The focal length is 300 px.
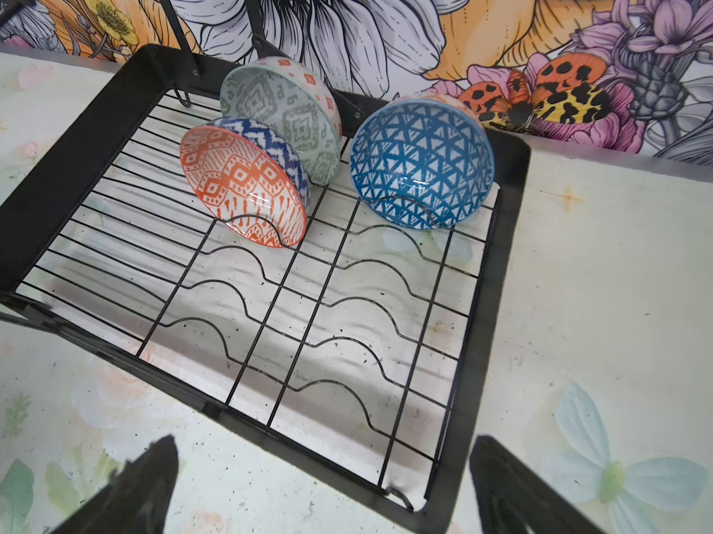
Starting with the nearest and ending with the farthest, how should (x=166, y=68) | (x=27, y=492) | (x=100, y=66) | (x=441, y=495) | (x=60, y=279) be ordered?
(x=441, y=495) → (x=27, y=492) → (x=60, y=279) → (x=166, y=68) → (x=100, y=66)

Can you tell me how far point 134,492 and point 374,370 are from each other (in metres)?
0.197

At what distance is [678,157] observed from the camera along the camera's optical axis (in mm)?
382

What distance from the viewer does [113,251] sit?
0.284 meters

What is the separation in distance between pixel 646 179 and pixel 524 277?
0.575 feet

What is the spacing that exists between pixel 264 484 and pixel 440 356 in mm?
169

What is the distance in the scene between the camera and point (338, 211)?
0.974 ft

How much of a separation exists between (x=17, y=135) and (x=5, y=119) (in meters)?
0.041

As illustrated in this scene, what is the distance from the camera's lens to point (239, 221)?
289mm

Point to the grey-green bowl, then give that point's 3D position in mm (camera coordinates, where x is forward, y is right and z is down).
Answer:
(285, 107), at (302, -73, -149)

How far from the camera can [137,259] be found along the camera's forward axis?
281mm

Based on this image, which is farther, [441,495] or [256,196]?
[256,196]

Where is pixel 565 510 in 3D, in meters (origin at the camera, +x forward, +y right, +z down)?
(0.065, 0.043, 0.047)

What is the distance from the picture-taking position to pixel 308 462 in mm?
180

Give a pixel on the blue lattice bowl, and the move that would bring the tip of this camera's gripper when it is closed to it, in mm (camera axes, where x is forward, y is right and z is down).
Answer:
[420,162], offset (214, 71, -149)

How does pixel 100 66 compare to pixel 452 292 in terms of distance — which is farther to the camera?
pixel 100 66

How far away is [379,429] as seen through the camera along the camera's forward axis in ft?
0.777

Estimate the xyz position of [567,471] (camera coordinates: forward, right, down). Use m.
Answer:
(0.240, 0.159, 0.147)

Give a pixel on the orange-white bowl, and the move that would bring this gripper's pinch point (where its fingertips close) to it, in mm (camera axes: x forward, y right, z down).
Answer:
(243, 184), offset (199, -102, -131)

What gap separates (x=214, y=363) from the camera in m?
0.251
